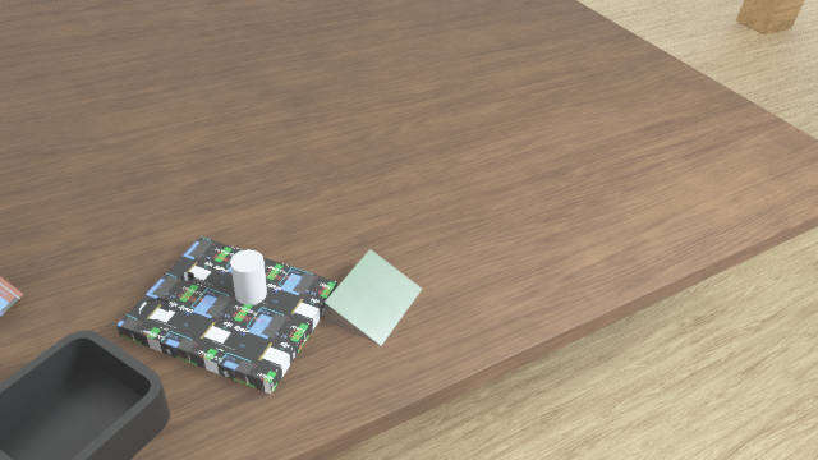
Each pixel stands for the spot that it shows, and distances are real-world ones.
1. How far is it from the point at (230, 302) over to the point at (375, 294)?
14 cm
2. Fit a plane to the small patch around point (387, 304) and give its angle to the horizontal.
22°
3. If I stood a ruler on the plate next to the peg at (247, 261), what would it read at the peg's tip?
4 cm
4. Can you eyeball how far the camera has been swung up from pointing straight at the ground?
49°
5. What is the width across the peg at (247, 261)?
3 cm
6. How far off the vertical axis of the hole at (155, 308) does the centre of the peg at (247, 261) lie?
9 cm
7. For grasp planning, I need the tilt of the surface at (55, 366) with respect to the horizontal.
90°
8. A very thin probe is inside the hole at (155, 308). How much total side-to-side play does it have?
3 cm
